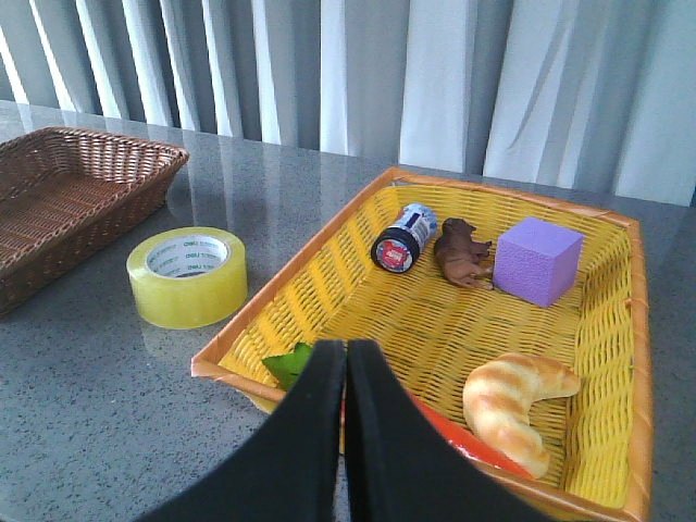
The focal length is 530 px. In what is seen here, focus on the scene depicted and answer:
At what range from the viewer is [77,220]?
55.0 cm

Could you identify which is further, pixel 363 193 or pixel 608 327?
pixel 363 193

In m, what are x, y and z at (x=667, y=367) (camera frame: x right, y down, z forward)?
(0.288, 0.106, 0.483)

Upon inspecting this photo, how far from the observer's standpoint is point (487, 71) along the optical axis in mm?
781

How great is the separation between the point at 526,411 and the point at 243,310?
22.1 cm

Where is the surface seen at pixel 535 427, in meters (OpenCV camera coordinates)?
(0.145, 0.136, 0.409)

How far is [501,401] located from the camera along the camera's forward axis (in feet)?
1.260

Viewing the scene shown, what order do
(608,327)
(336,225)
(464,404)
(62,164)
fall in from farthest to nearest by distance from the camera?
(62,164), (336,225), (608,327), (464,404)

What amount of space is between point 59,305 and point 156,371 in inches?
5.83

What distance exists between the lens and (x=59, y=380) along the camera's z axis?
1.496 feet

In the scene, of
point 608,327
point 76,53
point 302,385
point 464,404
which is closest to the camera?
point 302,385

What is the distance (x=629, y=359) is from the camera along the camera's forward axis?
40.4cm

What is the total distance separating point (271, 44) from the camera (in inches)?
32.86

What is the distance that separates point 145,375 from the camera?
46.4cm

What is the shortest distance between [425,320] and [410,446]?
458mm

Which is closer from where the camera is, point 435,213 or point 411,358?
point 411,358

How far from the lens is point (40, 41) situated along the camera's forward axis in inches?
39.92

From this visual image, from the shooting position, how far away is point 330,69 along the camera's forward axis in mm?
830

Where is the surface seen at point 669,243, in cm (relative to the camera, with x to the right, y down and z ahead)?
(40.0, -0.6, 66.6)

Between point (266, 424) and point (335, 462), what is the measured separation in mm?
12

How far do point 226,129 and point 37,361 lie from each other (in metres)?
0.565

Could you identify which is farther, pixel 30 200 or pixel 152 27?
pixel 152 27

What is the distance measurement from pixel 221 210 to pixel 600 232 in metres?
0.462
